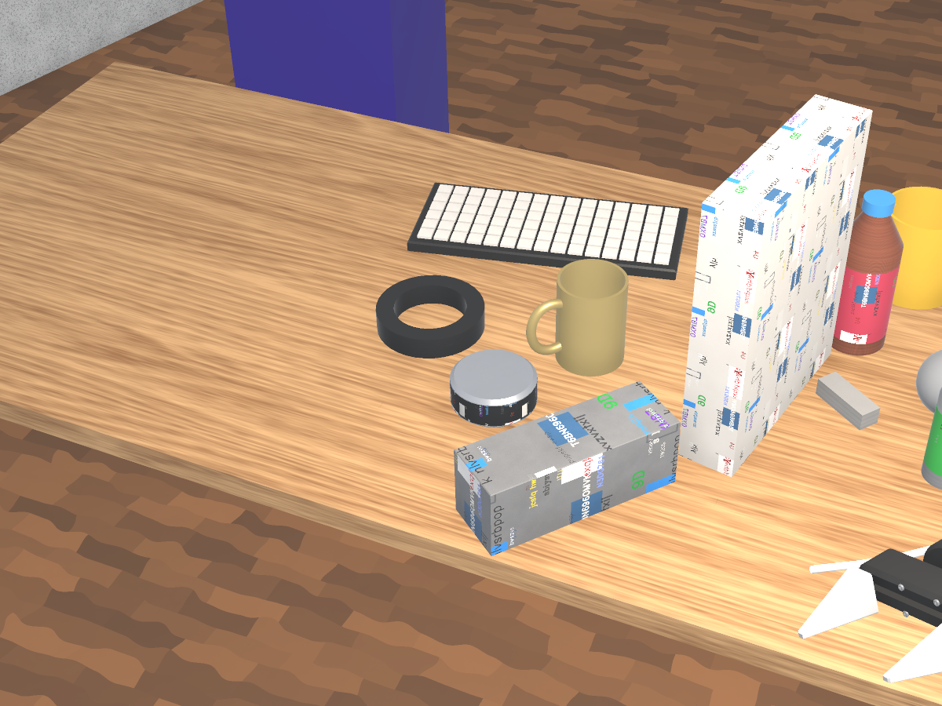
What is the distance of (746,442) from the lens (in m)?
1.322

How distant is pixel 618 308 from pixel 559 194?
34.2 centimetres

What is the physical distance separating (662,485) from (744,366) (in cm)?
14.4

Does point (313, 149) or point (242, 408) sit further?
point (313, 149)

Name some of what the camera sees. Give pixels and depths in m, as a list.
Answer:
- can (493, 388): 1.376 m

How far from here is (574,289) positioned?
1.453m

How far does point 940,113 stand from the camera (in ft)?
10.813

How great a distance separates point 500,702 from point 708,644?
2.856ft

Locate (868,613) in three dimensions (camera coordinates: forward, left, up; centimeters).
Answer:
(106.1, -29.3, -19.2)

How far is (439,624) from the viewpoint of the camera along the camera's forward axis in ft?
6.986

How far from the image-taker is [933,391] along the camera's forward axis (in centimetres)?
135.1

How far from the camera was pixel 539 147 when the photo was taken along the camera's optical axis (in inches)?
126.32

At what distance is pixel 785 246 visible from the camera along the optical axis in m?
1.217

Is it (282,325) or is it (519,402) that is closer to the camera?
(519,402)

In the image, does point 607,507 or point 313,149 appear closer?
point 607,507

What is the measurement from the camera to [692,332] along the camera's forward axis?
1257 millimetres

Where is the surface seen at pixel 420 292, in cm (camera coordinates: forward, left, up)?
(153.3, 5.4, 6.5)

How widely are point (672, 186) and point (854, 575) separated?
0.752m
